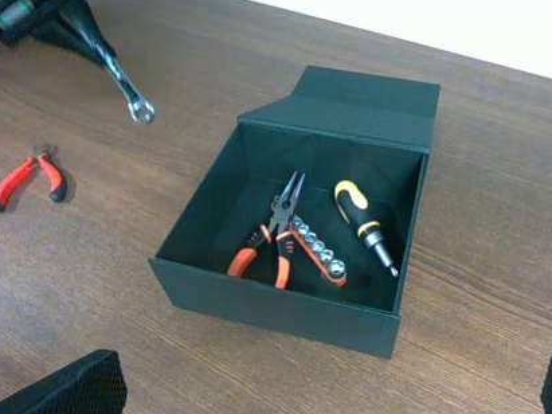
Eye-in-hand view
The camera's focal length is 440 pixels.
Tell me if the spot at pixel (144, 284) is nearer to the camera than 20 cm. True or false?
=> false
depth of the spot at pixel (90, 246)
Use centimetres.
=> Approximately 47.8 cm.
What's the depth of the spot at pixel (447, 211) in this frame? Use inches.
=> 18.2 in from the camera.
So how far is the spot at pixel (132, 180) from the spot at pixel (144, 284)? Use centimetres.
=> 14.9 cm or so.
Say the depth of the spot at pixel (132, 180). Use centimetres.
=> It's 53.8 cm away.
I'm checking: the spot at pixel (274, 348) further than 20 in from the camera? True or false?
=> false
